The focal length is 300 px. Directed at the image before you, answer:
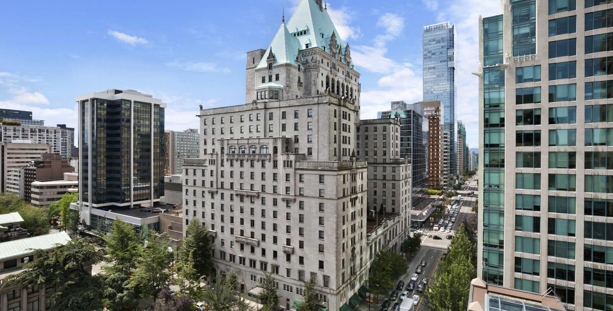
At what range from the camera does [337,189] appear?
195 feet

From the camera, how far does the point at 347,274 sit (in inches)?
2491

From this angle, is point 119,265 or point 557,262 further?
point 119,265

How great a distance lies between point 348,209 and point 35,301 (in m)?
57.6

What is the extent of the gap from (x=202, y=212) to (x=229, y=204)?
10.7m

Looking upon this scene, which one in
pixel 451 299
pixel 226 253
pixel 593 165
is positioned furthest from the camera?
pixel 226 253

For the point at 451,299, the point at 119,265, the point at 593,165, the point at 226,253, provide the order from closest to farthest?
the point at 593,165, the point at 451,299, the point at 119,265, the point at 226,253

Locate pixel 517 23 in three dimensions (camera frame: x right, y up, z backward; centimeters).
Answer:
(3061, 1918, -4350)

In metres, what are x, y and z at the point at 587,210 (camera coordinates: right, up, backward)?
(36.36, -7.09, -38.78)

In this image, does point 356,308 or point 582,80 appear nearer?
point 582,80

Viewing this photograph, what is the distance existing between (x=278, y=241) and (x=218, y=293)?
17315mm

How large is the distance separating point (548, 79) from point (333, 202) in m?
38.6

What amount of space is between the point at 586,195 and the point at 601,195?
1.49 m

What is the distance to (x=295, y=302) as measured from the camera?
60.8 metres

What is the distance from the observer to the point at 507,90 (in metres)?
42.8

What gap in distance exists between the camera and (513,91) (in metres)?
42.6

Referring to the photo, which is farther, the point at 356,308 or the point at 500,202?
the point at 356,308

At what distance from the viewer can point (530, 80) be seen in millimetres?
41875

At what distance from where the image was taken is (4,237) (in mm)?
64000

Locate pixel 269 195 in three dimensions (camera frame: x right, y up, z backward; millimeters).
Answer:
(-8397, -8956, -67375)

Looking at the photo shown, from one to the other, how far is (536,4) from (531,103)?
14059 mm

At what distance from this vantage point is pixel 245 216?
70938 mm

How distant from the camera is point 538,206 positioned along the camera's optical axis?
41.5 meters
